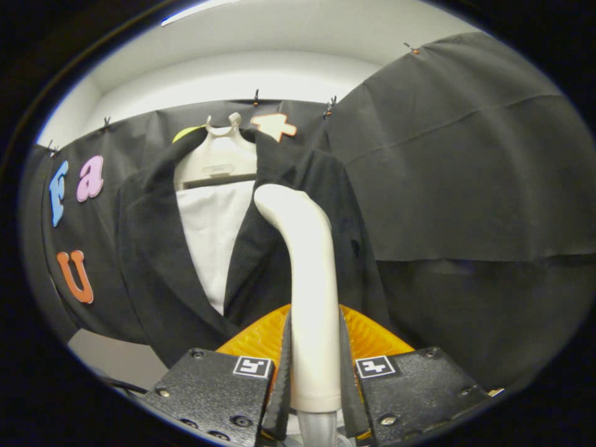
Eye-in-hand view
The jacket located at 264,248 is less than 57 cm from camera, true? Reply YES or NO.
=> YES
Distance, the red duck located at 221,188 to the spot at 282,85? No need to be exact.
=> Not found
